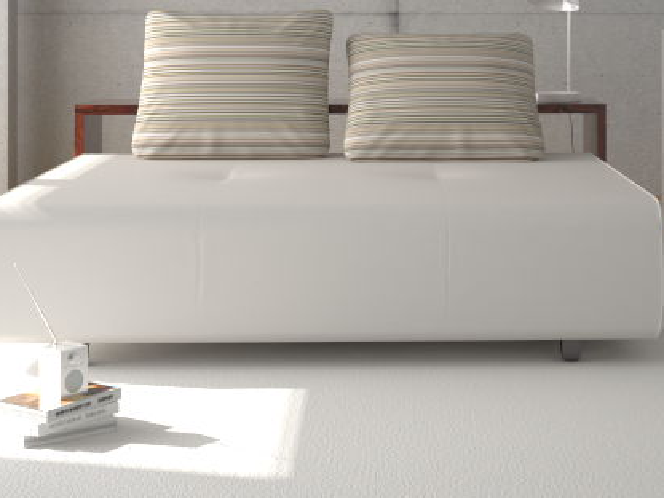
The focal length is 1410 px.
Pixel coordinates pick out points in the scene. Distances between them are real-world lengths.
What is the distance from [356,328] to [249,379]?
36 centimetres

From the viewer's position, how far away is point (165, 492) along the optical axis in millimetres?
3462

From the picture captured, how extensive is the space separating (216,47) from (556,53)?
3.08 m

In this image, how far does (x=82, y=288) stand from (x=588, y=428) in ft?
5.32

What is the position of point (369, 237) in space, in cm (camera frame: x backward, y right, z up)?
(-444, 12, 4)

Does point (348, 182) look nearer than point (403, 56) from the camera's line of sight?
Yes

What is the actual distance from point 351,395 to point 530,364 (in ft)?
2.12

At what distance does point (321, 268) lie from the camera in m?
4.46

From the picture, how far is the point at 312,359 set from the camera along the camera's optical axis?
4.66m

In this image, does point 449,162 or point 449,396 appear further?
point 449,162

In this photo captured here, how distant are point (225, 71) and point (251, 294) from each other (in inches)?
60.3

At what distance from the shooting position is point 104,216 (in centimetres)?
447

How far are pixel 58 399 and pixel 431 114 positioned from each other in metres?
2.22

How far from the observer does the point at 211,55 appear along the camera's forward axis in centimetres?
578

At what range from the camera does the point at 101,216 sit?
4.47 m

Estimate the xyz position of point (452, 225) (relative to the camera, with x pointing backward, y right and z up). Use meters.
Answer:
(-4.43, 0.37, 0.07)

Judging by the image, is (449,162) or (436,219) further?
(449,162)

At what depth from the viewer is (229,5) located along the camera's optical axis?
326 inches

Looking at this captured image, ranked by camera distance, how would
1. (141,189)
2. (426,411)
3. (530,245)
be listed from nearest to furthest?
(426,411) < (530,245) < (141,189)

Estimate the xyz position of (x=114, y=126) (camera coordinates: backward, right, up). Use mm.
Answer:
(-8419, -1283, 721)

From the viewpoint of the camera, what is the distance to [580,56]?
826cm

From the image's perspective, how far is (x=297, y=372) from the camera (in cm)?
450

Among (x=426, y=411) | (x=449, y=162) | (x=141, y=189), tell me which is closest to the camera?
(x=426, y=411)
